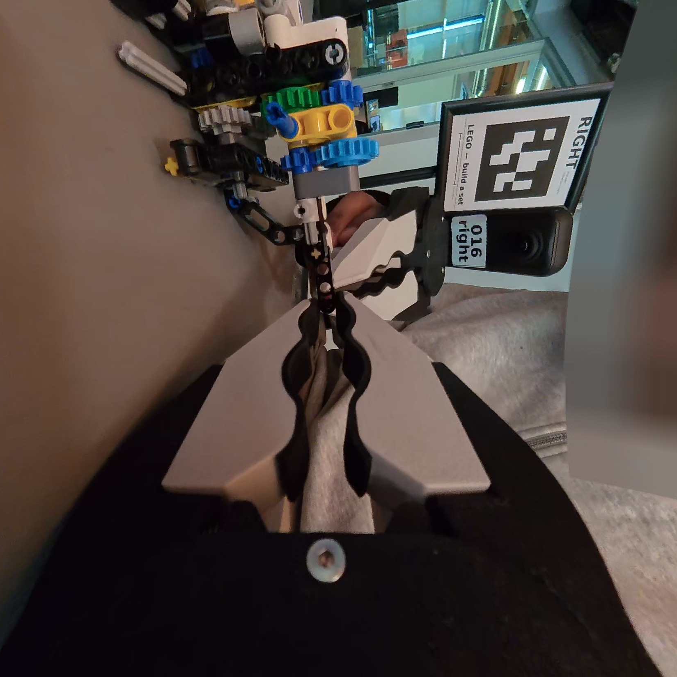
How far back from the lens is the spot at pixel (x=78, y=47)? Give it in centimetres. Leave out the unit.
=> 7.0
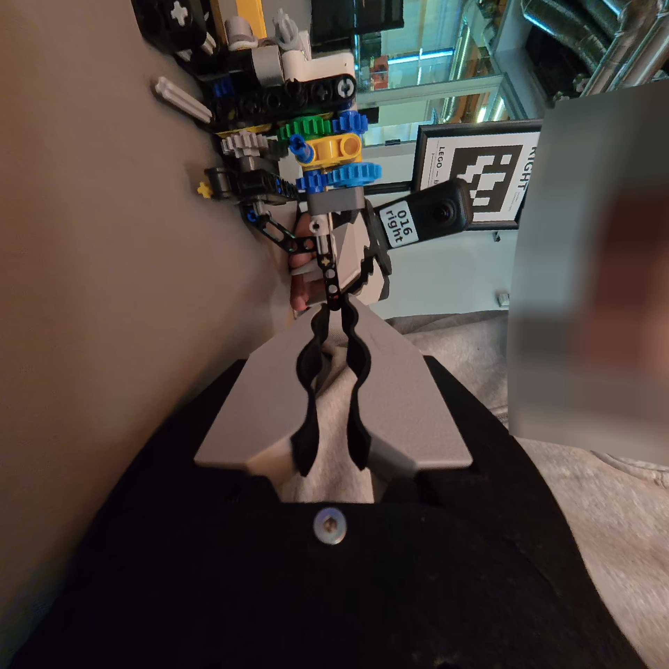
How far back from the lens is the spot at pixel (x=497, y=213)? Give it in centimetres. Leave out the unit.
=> 74.8
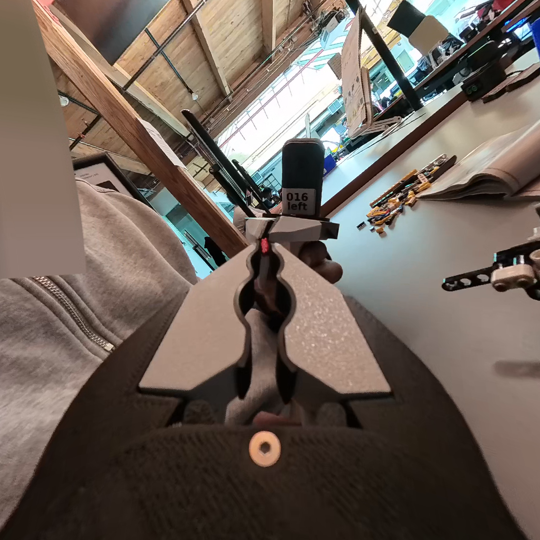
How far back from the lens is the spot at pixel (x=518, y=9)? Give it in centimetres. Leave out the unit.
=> 172.2
